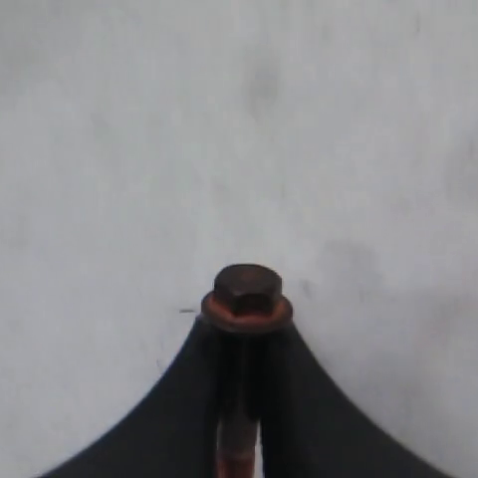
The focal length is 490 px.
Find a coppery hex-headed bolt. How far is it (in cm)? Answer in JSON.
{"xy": [246, 288], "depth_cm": 10.1}
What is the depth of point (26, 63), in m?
0.13
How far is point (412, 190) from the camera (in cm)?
12.6
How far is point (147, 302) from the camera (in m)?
0.14
